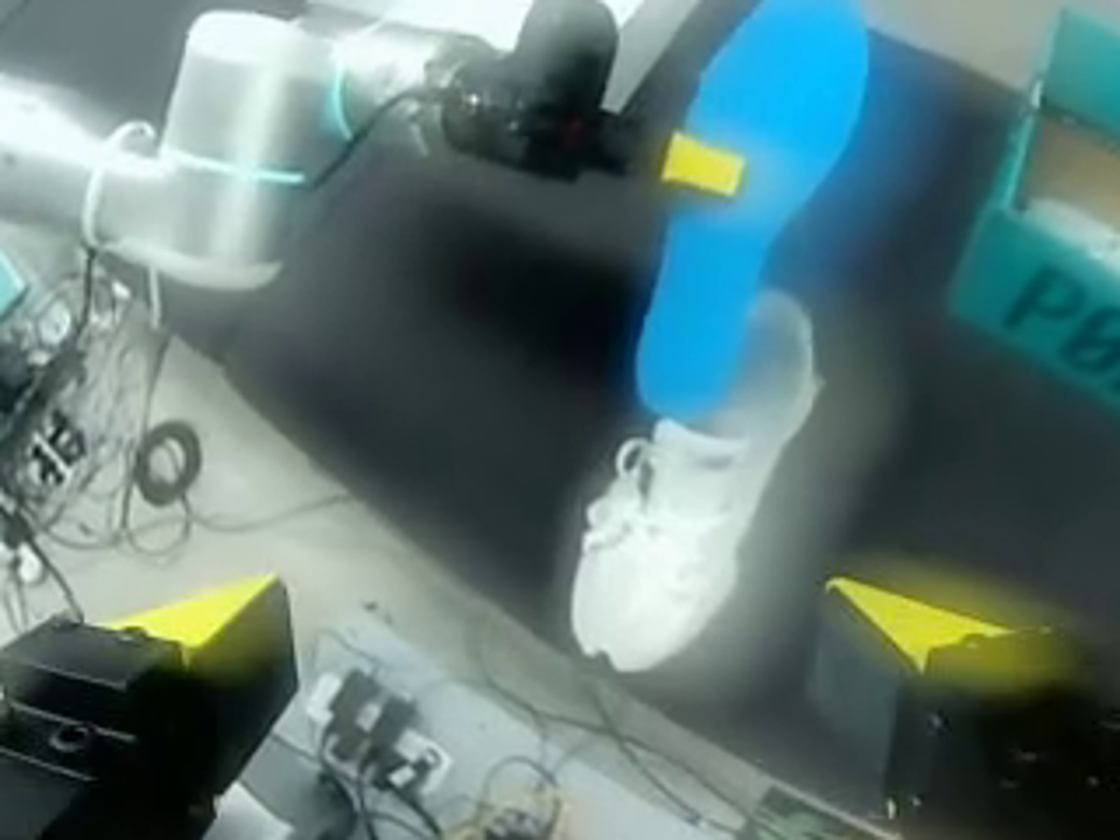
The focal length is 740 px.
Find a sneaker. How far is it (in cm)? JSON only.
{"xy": [677, 505], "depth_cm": 45.6}
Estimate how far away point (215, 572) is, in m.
1.38
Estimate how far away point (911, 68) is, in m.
0.71
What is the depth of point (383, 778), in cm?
101.3
